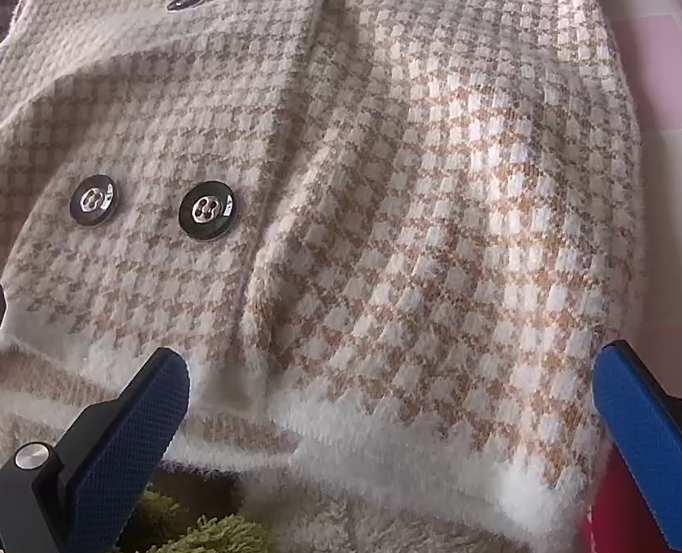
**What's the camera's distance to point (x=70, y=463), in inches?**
Estimated at 2.8 inches.

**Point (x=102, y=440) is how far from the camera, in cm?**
That's 7.8 centimeters.

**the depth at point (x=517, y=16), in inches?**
About 9.3 inches from the camera.

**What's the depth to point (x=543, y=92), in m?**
The camera is 0.185 meters from point (x=543, y=92).

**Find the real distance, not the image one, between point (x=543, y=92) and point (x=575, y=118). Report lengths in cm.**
Estimated: 1.8 centimeters.

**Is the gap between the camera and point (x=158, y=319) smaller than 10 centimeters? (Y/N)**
N

